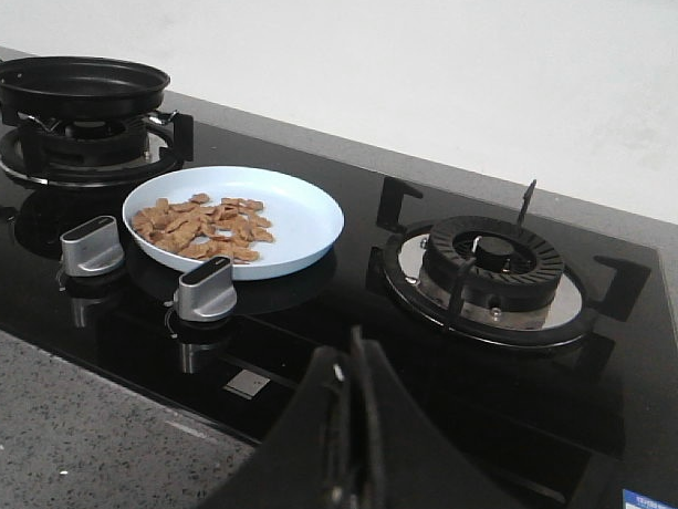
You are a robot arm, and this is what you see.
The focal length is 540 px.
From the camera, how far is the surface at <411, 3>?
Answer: ~641 millimetres
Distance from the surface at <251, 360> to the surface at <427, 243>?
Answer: ~188 millimetres
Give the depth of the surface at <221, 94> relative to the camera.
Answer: ~799 millimetres
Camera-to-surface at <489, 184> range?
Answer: ~679 millimetres
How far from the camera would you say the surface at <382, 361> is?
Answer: ~103 millimetres
